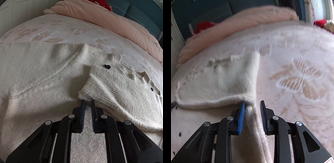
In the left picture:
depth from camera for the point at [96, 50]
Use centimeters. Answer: 23.8 centimeters.
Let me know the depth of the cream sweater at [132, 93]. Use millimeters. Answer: 176 millimeters.
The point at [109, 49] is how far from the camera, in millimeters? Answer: 273 millimeters.
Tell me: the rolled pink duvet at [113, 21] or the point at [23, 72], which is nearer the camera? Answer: The point at [23, 72].
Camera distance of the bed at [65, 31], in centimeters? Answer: 27.1 centimeters.
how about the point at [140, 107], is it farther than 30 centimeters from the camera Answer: No.
